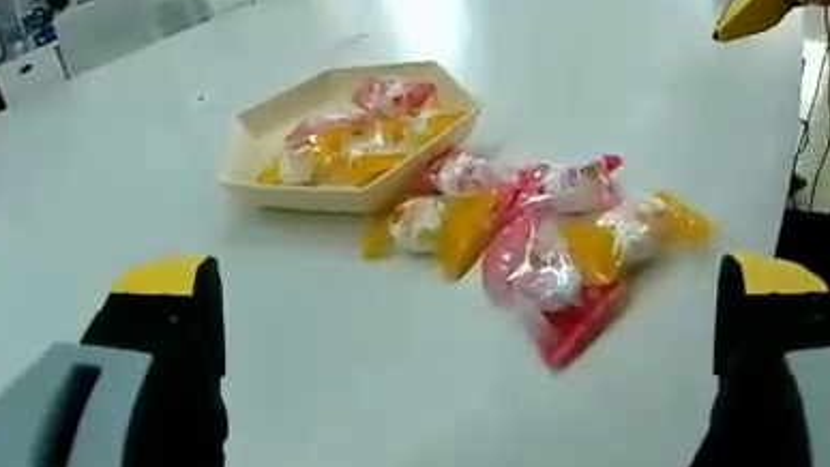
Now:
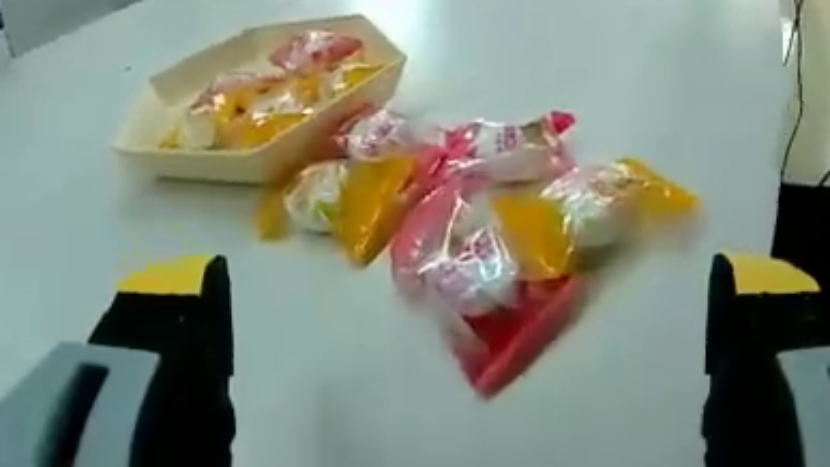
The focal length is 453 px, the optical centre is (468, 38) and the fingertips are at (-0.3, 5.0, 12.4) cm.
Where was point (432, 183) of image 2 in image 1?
[509, 213]
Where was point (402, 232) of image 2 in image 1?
[490, 251]
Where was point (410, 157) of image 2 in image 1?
[491, 192]
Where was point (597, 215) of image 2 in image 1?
[639, 238]
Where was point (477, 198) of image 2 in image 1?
[547, 225]
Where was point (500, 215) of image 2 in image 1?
[566, 238]
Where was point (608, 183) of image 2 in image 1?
[647, 213]
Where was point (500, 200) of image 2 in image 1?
[565, 226]
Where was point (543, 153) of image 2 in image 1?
[598, 189]
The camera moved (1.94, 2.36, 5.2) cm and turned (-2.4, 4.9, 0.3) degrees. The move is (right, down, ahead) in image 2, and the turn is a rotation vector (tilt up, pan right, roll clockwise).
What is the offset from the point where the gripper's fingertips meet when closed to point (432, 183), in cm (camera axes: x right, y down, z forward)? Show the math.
Match in image 1: (509, 213)
Lens distortion: too large to triangulate
Estimated depth ≈ 20.0 cm
Right of the camera ≈ -1.7 cm
Down from the camera ≈ 6.6 cm
From the fingertips = (right, down, depth) - fingertips = (-1.7, 6.6, 20.0) - (-0.3, 5.0, 12.4) = (-1.4, 1.6, 7.6) cm
Would closing now pinch that exact spot? no
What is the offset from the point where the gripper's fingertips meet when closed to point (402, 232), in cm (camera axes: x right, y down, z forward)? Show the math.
Match in image 1: (490, 251)
Lens distortion: too large to triangulate
Estimated depth ≈ 16.2 cm
Right of the camera ≈ -2.6 cm
Down from the camera ≈ 7.5 cm
From the fingertips = (right, down, depth) - fingertips = (-2.6, 7.5, 16.2) - (-0.3, 5.0, 12.4) = (-2.3, 2.5, 3.8) cm
Would closing now pinch that exact spot? no
